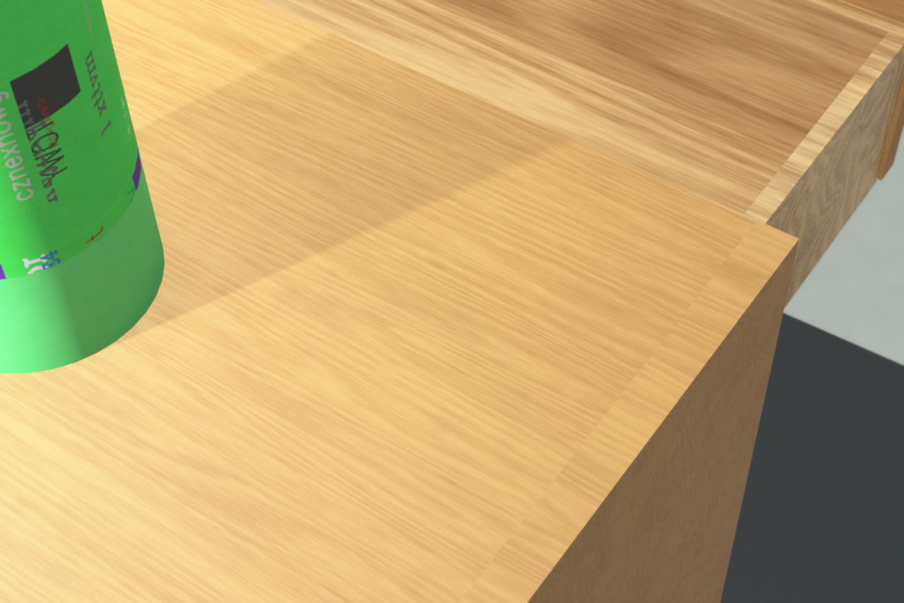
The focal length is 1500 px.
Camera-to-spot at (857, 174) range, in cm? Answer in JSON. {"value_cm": 60}
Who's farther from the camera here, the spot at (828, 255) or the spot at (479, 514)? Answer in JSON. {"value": "spot at (828, 255)"}
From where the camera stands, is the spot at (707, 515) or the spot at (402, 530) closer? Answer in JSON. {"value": "spot at (402, 530)"}
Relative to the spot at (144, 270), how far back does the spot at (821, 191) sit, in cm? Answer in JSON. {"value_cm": 12}
